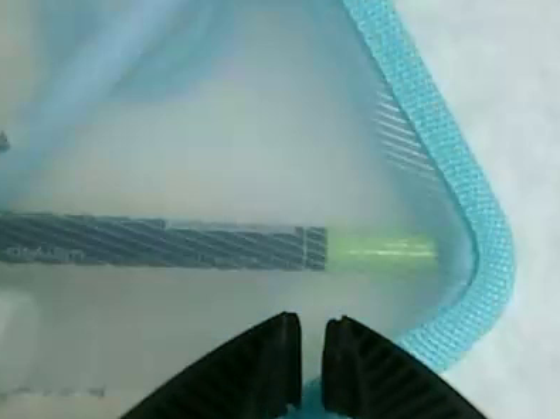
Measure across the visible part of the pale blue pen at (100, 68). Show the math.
Actual span ≈ 1.3 cm
Edge pixels: (81, 50), (115, 83)
Span in the image = sqrt((115 - 81)^2 + (83 - 50)^2) = 47 px
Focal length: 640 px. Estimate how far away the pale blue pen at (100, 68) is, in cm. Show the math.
Depth = focal length * actual span / span in the image = 640 * 1.3 / 47 = 17.7 cm
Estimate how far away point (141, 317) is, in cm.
15.0
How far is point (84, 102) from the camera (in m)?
0.17
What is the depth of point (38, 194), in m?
0.16
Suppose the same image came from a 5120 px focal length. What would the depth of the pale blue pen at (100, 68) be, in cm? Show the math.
Depth = focal length * actual span / span in the image = 5120 * 1.3 / 47 = 141.6 cm
